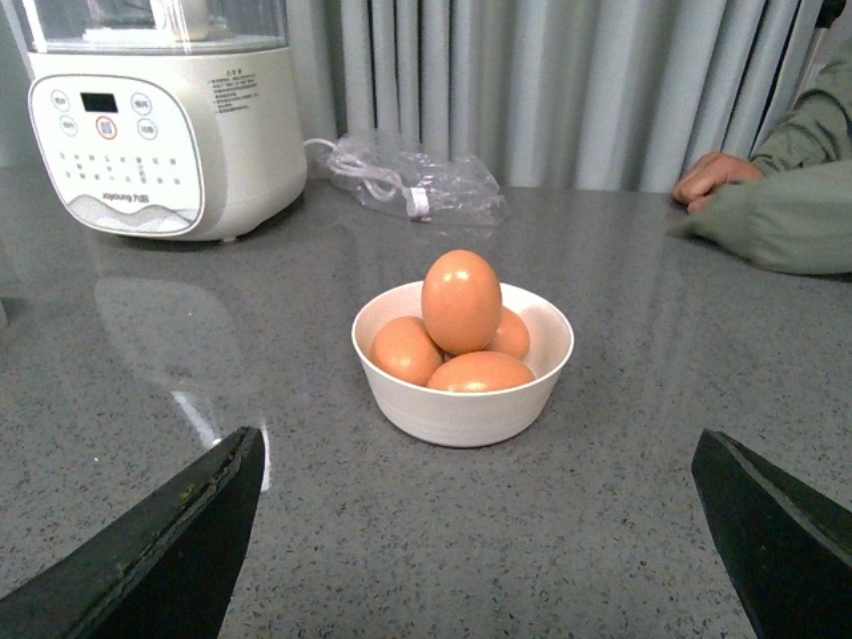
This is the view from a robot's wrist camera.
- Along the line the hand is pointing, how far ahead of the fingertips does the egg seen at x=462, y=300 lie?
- 15.9 centimeters.
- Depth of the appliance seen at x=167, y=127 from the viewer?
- 41.4 centimeters.
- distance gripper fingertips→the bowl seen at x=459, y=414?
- 14.7 centimeters.
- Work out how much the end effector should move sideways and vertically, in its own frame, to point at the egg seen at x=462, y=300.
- 0.9 centimeters right, 5.1 centimeters down.
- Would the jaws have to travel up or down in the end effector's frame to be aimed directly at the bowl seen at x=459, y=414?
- Down.
